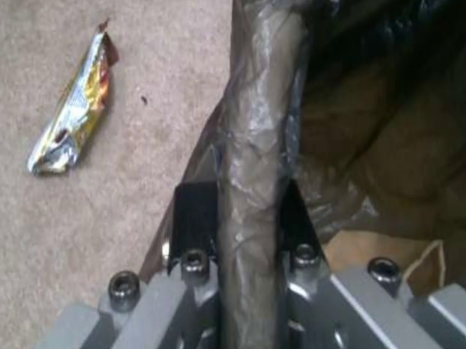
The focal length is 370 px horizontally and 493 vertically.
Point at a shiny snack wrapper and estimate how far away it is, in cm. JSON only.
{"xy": [82, 104], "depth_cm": 47.2}
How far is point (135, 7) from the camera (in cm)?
62.7
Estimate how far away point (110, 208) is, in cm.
43.2
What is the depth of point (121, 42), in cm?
58.1
